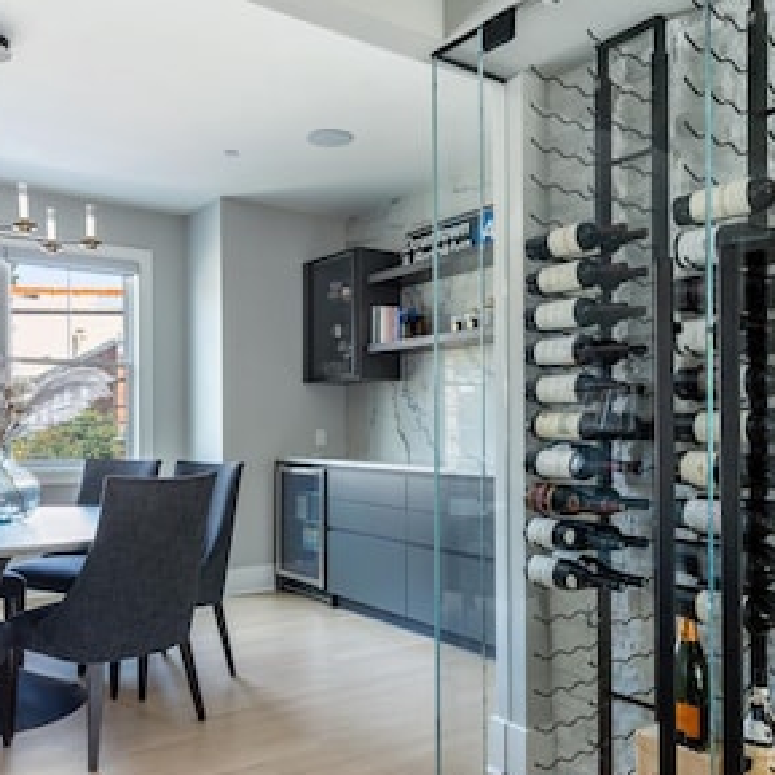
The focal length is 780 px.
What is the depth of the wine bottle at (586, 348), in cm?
210.5
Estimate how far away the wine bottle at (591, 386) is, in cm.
215.0
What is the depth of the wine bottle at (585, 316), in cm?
210.0
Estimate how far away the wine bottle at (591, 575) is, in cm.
217.8
